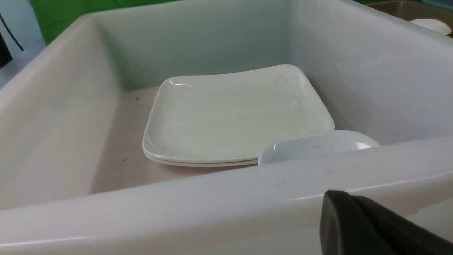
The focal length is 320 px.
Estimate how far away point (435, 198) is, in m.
0.158
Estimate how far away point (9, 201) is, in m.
0.254
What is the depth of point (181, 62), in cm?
58.7
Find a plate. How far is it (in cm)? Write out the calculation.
Location: (234, 113)
Edge pixels: (145, 128), (325, 108)
Size in pixels = √((325 - 145)² + (128 - 108)²) = 181 px
Real size ≈ 24.6 cm
Depth = focal length × real size / size in pixels = 320 × 24.6 / 181 = 43.5 cm
